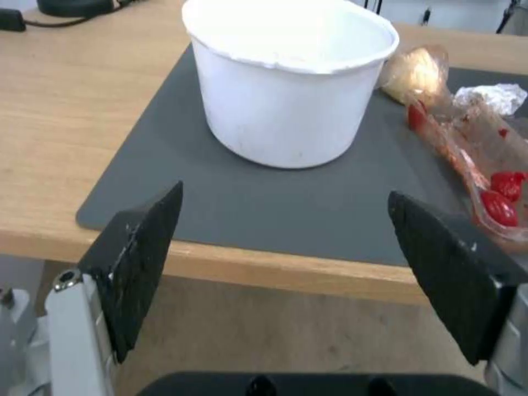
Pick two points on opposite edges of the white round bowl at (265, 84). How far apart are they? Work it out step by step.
Physical size: about 17.0 cm
Endpoints: (199, 84), (374, 84)
Apparent size = 374 - 199 = 175 px
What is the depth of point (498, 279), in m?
0.071
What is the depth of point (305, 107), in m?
0.229
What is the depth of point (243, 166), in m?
0.275
